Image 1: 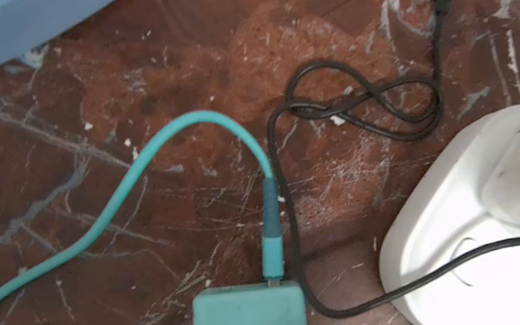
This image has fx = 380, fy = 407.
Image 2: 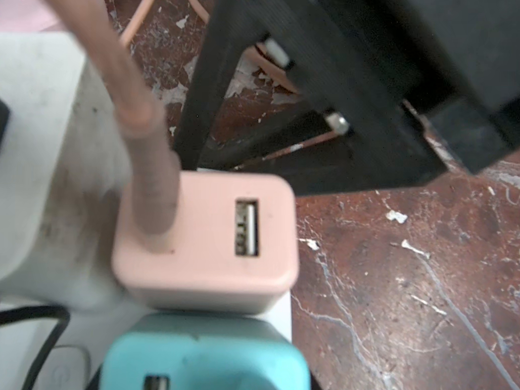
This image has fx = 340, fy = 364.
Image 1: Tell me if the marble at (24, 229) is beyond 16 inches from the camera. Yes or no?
No.
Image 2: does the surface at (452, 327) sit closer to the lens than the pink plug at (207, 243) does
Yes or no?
No.
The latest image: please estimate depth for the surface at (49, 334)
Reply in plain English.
It's about 3.9 inches away.
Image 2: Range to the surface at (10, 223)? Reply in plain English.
I'd say 2.2 inches.
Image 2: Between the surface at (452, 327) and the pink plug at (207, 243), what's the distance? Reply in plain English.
Somewhere around 5.1 inches.
